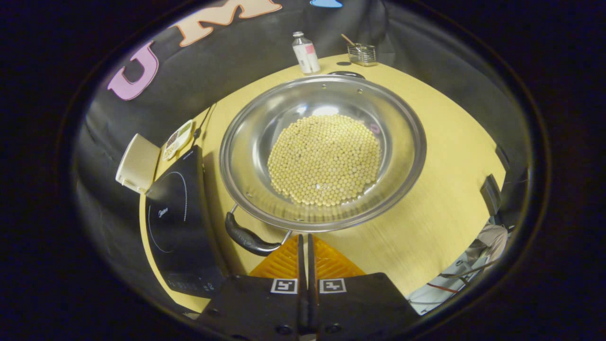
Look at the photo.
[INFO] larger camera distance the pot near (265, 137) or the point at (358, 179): the pot near (265, 137)
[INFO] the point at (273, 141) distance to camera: 251 mm
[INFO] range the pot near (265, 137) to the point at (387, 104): 210 mm
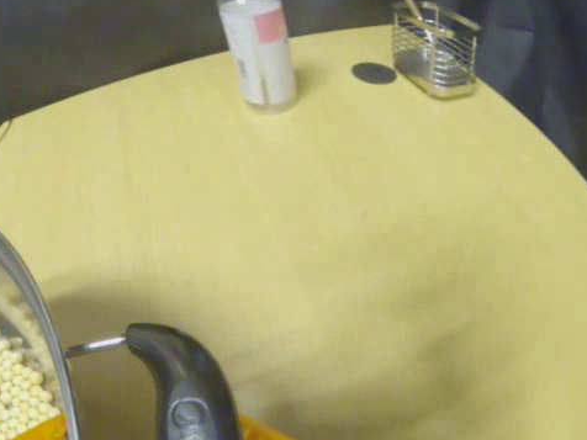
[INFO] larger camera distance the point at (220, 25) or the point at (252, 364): the point at (220, 25)
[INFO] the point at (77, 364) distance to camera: 234 mm
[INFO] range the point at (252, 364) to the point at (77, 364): 128 mm
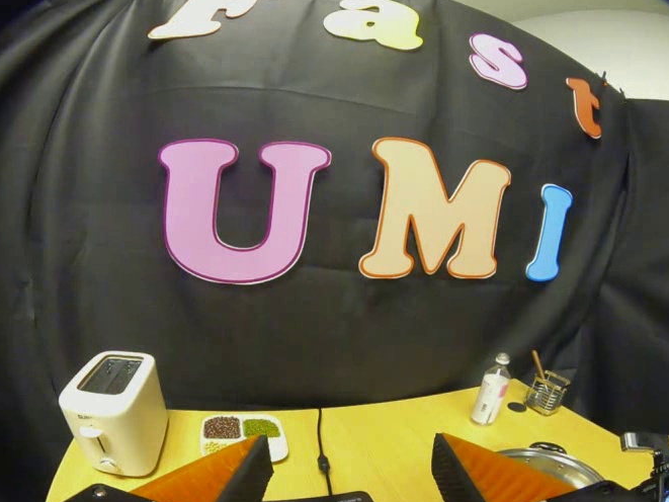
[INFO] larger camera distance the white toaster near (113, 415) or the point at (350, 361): the point at (350, 361)
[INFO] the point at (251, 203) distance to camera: 550 mm
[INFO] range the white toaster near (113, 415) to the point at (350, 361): 471 mm
